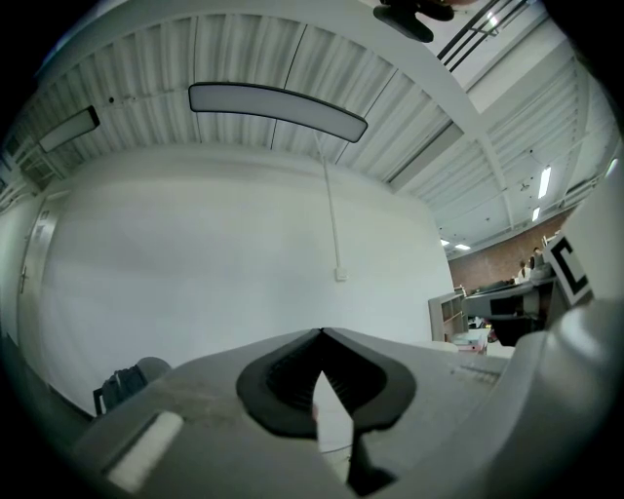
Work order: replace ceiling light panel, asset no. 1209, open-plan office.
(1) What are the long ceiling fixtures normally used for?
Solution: Lighting the room
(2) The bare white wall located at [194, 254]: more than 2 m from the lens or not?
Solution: no
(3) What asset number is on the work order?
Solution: The work order lists asset number 1209.
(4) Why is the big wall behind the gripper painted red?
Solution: The big wall behind the gripper is white, not red.
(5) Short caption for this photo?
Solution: Fisheye view of an office interior
